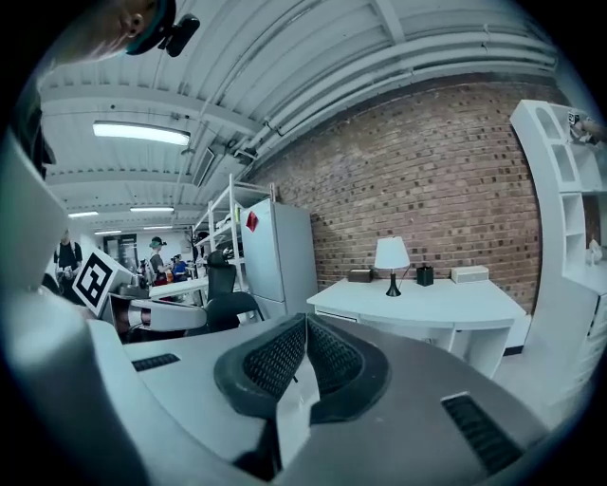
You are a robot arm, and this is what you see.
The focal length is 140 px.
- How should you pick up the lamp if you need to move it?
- Grip it gently by its dark base or stem and keep it upright, without squeezing the shade.
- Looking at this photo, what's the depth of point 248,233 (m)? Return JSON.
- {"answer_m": 1.32}
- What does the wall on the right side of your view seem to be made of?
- Brick
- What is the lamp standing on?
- The white desk
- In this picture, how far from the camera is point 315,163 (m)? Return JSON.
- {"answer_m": 1.53}
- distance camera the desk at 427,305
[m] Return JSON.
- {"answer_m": 0.59}
